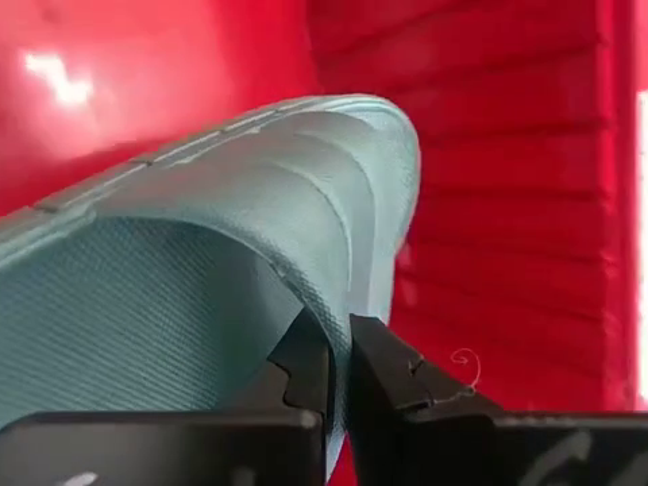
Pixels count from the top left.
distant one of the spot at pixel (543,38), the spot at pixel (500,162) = spot at pixel (500,162)
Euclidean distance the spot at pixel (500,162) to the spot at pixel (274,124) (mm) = 151
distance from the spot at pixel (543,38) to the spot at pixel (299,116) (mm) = 131
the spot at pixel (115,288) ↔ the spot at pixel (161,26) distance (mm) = 210
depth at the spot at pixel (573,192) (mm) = 216
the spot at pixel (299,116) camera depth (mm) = 140
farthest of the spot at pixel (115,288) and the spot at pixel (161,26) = spot at pixel (161,26)
